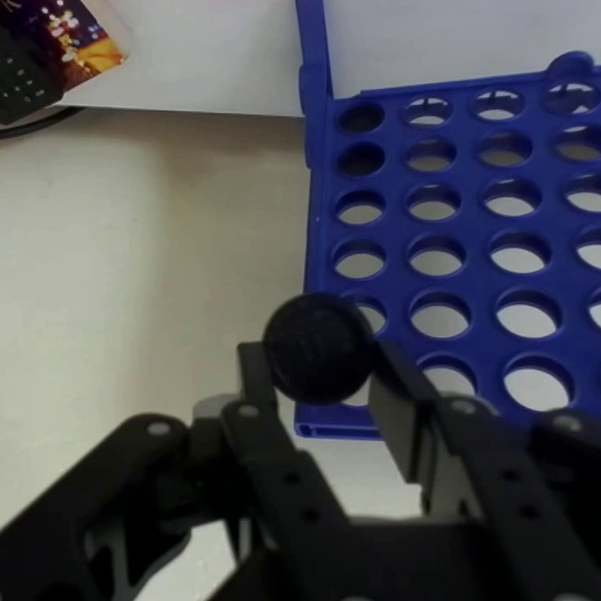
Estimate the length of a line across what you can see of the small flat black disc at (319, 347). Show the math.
Physical size ≈ 3.1 cm
Endpoints: (302, 295), (338, 403)
Size in pixels = sqrt((338 - 302)^2 + (403 - 295)^2) = 114 px
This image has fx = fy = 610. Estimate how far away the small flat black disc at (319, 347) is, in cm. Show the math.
Depth = focal length * physical size / size in pixels = 610 * 3.1 / 114 = 16.6 cm
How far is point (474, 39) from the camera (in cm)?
35.9
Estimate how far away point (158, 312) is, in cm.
38.9
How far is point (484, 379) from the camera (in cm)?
23.7
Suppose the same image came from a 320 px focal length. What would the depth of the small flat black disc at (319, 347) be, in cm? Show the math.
Depth = focal length * physical size / size in pixels = 320 * 3.1 / 114 = 8.7 cm
